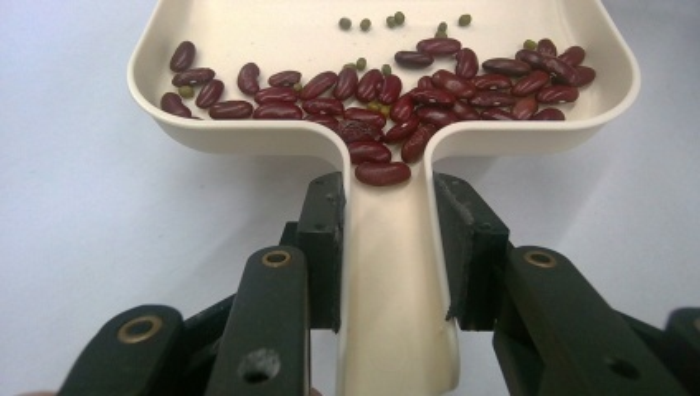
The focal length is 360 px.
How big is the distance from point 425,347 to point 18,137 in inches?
8.32

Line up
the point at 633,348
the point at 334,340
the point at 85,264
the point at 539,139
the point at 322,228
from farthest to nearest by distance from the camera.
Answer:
the point at 85,264
the point at 334,340
the point at 539,139
the point at 322,228
the point at 633,348

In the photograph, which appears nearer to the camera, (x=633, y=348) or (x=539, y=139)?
(x=633, y=348)

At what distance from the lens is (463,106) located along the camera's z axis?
0.389 feet

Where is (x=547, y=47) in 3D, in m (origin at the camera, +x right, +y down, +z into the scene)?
(0.076, -0.058, 0.137)

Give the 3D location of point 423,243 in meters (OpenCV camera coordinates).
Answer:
(0.020, 0.012, 0.097)

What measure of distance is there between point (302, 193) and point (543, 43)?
11.4 centimetres

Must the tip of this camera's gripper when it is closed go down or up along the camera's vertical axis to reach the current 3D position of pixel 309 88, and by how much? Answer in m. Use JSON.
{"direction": "up", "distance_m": 0.040}

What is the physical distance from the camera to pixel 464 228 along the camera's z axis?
0.245ft

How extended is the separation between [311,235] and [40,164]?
6.62 inches

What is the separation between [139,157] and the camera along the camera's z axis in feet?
0.553

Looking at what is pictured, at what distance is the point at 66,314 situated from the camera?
0.134m

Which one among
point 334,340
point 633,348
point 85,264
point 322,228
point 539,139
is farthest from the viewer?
point 85,264

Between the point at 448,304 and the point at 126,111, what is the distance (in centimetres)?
18.3

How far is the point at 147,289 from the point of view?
5.48 inches

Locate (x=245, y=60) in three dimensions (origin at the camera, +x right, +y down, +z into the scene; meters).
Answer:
(-0.041, -0.054, 0.141)

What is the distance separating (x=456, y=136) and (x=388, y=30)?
3.08 inches

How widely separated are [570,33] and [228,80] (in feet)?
0.445

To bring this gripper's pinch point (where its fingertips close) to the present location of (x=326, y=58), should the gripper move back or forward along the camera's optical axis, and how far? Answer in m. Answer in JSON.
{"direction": "forward", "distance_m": 0.029}

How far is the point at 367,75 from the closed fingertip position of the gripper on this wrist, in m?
0.050

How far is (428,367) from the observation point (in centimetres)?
8.4

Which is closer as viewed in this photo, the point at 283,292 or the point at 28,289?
the point at 283,292

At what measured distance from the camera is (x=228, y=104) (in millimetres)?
120

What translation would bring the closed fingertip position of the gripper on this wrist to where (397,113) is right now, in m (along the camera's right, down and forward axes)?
(0.006, -0.030, 0.007)

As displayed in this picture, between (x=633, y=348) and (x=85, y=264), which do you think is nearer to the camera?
(x=633, y=348)

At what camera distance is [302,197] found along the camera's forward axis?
0.519ft

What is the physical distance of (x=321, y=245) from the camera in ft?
0.242
